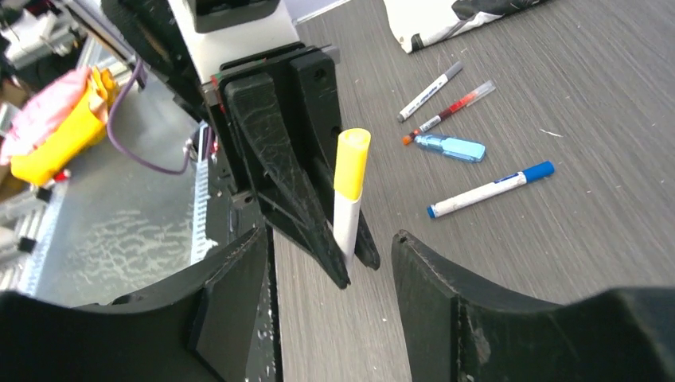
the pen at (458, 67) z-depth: 48.9 cm.
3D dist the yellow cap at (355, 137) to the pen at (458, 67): 42.7 cm.
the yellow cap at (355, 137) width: 1.2 cm.
